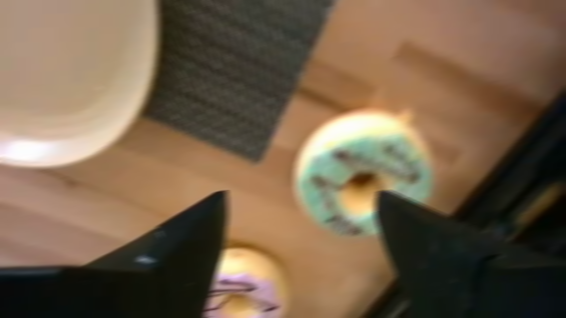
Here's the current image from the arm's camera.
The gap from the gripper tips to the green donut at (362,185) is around 88 millimetres.
